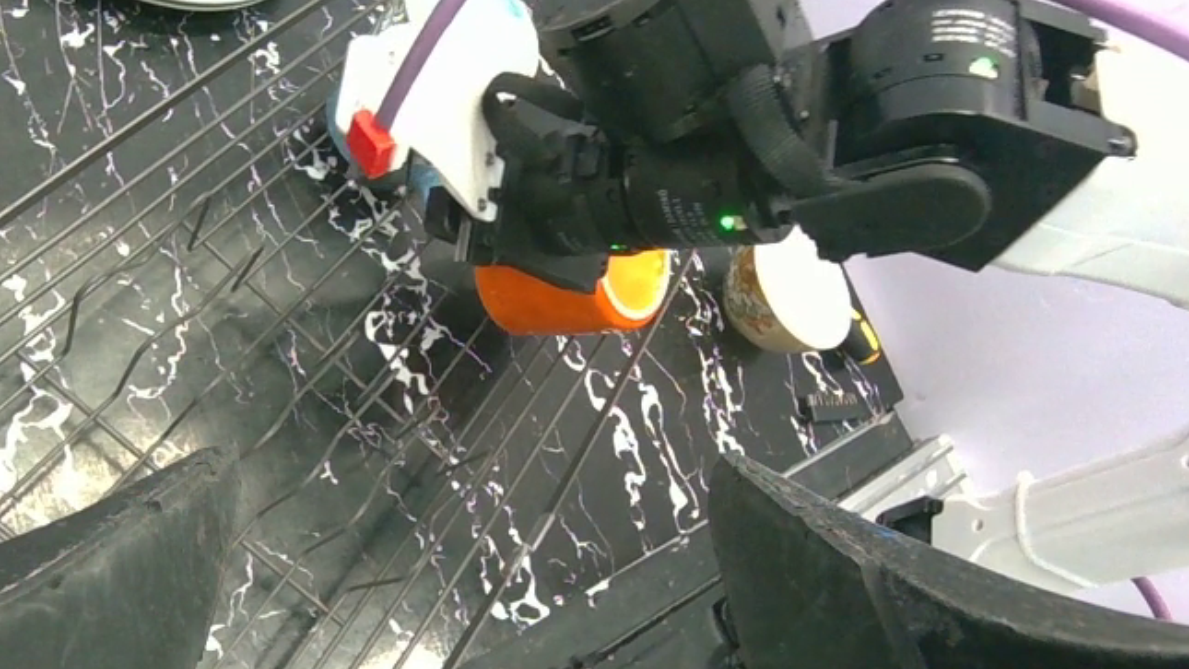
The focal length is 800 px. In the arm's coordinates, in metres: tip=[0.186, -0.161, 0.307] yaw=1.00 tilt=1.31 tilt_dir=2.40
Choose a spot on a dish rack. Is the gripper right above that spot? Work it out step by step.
Dish rack: at (201, 301)
Where the gripper would land: (153, 603)
Gap right in the image ~ 0.001 m
Gap up in the image ~ 0.161 m
Image right, in the arm's axes = (cos(yaw), sin(yaw)) = (cos(1.00), sin(1.00)) = (0.540, 0.841)
Image up, in the arm's axes = (-sin(yaw), cos(yaw)) = (-0.841, 0.540)
Move = gap right * image right + gap up * image up = 0.001 * (0.540, 0.841) + 0.161 * (-0.841, 0.540) = (-0.135, 0.088) m
Target = tip + move = (0.186, -0.161) + (-0.135, 0.088) = (0.051, -0.073) m
Distance to move = sqrt((-0.135)**2 + 0.088**2) = 0.161 m
Lined up (within 0.02 m)? 0.161 >= 0.02, so no
